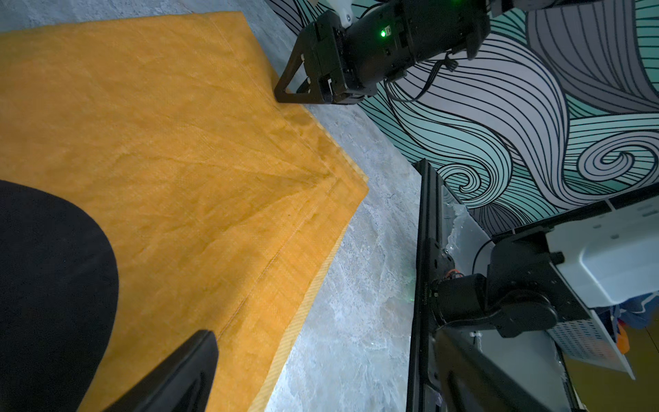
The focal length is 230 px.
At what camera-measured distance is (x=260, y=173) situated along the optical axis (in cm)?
23.4

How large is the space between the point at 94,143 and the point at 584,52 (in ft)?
1.966

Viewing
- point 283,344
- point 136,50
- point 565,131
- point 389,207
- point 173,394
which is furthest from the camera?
point 565,131

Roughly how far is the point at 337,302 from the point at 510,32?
451 mm

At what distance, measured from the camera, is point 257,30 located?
0.332 meters

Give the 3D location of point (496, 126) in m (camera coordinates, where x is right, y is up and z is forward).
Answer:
(0.322, 0.143, 0.438)

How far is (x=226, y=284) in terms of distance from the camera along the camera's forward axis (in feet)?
0.570

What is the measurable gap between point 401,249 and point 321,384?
0.202m

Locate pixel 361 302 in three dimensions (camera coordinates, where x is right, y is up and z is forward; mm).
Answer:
(38, -99, 255)

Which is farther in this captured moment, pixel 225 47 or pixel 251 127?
pixel 225 47

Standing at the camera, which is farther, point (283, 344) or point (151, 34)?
point (151, 34)

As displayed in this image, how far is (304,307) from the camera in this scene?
0.211m

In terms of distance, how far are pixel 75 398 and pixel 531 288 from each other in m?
0.352

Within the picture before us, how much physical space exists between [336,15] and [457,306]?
347 mm

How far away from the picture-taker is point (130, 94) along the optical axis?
18.8cm

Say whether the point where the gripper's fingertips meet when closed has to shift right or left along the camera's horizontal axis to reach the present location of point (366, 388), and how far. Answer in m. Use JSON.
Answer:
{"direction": "right", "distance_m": 0.037}

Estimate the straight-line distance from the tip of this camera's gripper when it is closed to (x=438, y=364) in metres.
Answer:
0.046

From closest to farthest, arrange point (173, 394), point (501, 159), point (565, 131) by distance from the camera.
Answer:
point (173, 394), point (565, 131), point (501, 159)

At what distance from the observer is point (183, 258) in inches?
6.45

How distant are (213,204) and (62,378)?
11.8 cm

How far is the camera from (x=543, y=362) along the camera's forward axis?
0.478 metres

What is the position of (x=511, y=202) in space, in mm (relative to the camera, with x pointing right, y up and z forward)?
(422, 10, 526)

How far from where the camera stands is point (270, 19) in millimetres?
367

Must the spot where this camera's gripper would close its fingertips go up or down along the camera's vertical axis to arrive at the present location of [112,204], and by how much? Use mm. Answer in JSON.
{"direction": "up", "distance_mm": 52}

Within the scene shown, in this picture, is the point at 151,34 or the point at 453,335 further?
the point at 151,34

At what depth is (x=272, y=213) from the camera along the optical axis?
22.3 centimetres

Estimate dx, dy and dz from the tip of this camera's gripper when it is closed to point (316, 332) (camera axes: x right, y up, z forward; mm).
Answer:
(-9, -56, 114)
